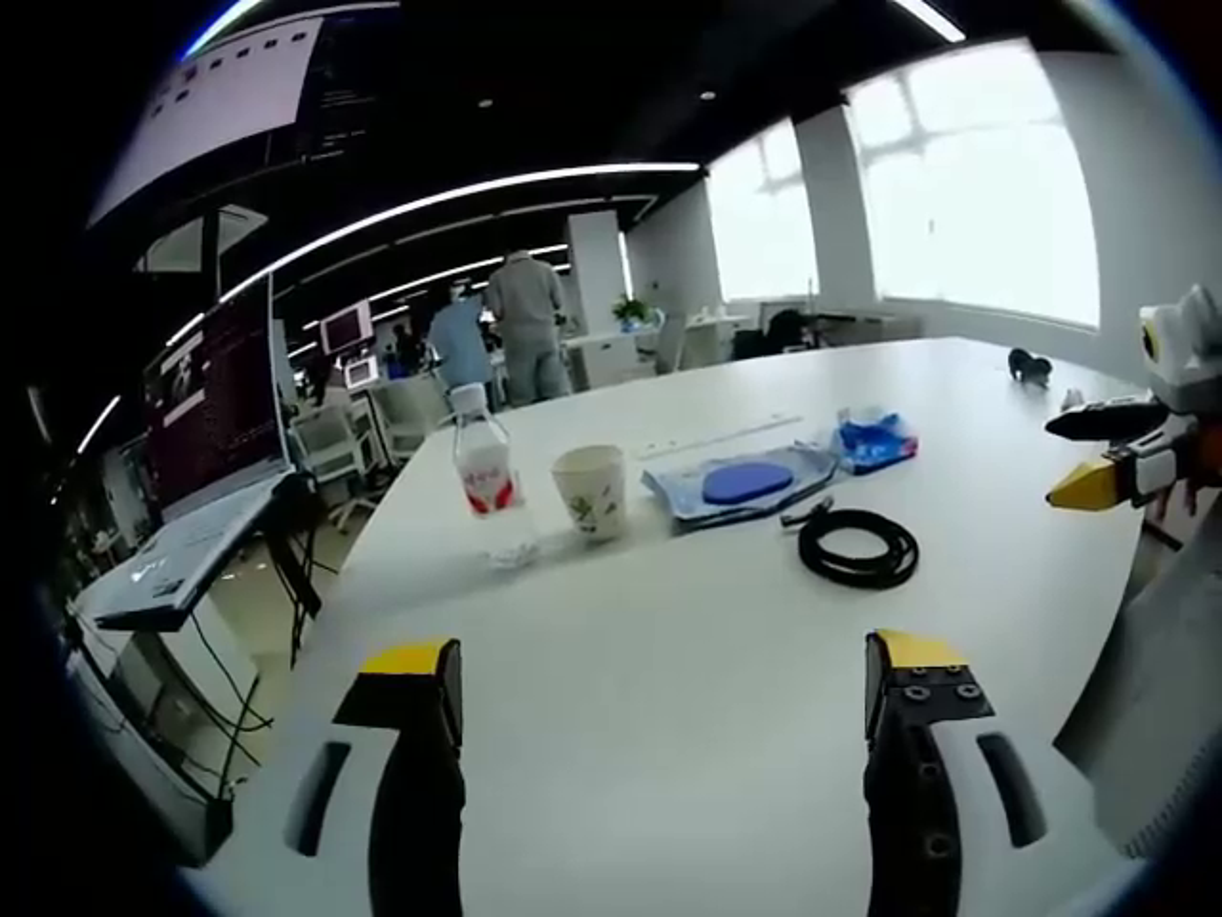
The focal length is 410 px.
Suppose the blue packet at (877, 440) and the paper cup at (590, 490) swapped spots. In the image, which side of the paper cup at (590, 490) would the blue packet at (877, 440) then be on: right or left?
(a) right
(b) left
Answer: b
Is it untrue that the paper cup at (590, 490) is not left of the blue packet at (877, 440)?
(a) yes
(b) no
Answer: a
